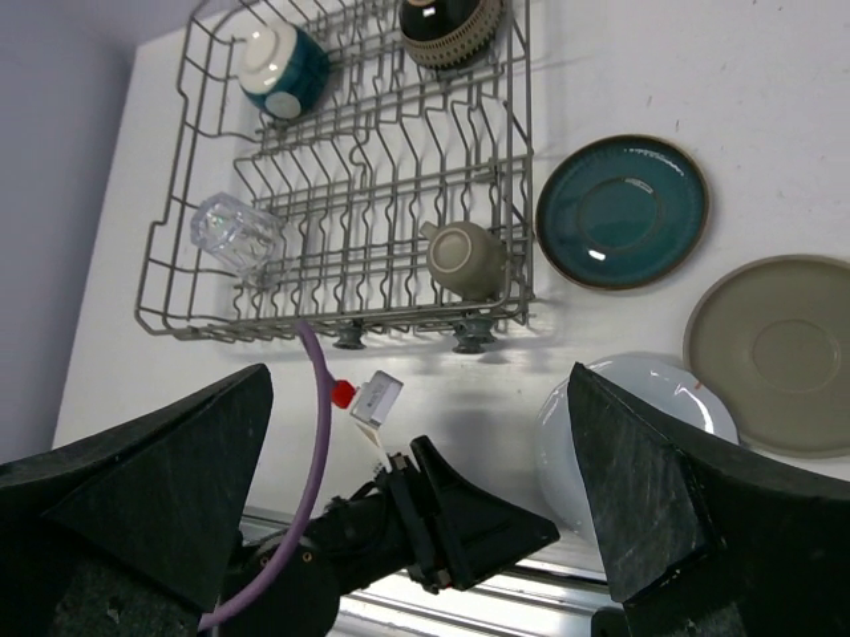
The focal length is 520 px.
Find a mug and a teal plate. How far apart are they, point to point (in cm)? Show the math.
Mug: at (468, 259), depth ≈ 44.0 cm
Teal plate: at (624, 206), depth ≈ 44.9 cm
Difference in the image plane ≈ 14.4 cm
Depth difference = 44.9 - 44.0 = 0.9 cm
Distance = √(difference in the image plane² + depth difference²) = √(14.4² + 0.9²) = 14.4 cm
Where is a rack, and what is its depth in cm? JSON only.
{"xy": [405, 146], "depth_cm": 57.5}
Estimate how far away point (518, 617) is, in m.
0.421
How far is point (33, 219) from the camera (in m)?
0.779
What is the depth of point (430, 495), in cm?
35.0
